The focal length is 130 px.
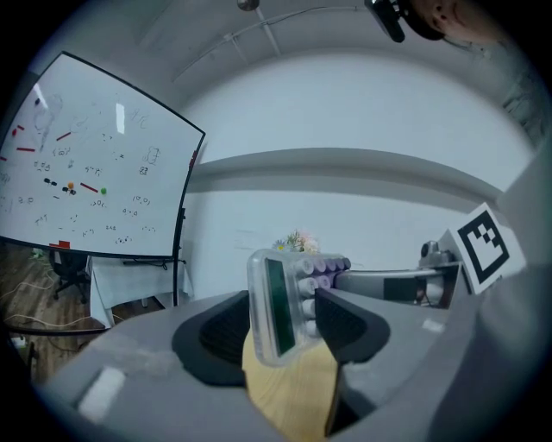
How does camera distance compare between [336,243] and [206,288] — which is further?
[206,288]

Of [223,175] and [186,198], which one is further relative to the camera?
[186,198]

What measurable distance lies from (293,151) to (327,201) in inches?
11.37

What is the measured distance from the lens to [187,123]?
23.96 inches

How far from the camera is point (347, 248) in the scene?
1.797 ft

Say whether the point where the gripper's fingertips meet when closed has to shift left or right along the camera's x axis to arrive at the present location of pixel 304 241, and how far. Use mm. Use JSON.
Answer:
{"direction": "right", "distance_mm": 50}

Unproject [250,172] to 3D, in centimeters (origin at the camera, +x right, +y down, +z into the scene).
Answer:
(-18.5, -32.7, 79.5)

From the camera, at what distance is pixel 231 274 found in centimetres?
72.8

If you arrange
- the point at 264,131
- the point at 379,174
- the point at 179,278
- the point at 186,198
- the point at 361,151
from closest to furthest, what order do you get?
the point at 361,151 < the point at 379,174 < the point at 264,131 < the point at 179,278 < the point at 186,198

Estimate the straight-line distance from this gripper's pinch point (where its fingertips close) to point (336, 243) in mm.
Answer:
526

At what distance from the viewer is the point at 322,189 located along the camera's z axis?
62.5 centimetres

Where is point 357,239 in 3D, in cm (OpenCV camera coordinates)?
(35.6, 7.6, 53.7)

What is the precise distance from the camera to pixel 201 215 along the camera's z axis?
900 mm

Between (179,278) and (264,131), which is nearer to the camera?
(264,131)

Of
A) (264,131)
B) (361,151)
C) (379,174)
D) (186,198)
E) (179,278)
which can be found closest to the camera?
(361,151)

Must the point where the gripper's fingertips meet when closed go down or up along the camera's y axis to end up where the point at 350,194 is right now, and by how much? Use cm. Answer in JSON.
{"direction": "up", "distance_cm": 19.0}

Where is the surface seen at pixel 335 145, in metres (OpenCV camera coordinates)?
(0.237, -0.330, 0.480)

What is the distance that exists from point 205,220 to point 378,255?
106.7cm

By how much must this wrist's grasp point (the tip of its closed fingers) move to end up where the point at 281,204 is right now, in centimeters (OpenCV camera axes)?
(0.5, -15.4, 57.9)

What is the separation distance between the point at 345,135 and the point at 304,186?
314mm

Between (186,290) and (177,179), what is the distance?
736 millimetres

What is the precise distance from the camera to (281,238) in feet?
2.157

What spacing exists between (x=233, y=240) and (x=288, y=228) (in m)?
0.353

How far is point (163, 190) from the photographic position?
575 millimetres

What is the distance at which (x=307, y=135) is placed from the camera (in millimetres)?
531

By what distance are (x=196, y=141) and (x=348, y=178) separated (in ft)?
3.157

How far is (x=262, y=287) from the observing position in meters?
0.097
